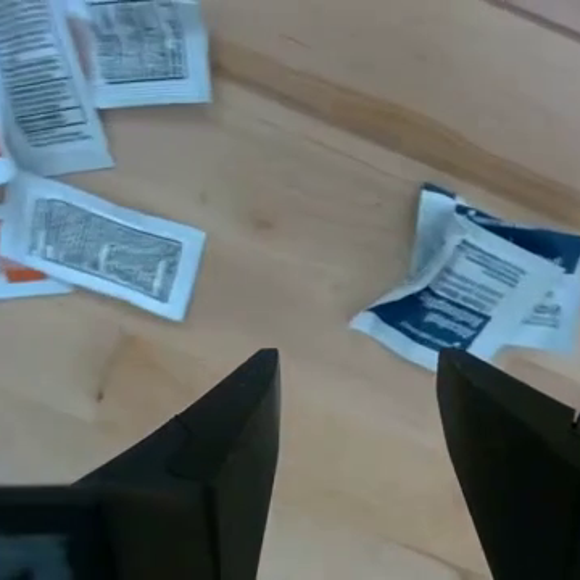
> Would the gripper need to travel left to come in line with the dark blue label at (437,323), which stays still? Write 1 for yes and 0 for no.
0
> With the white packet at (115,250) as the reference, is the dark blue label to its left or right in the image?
Right.
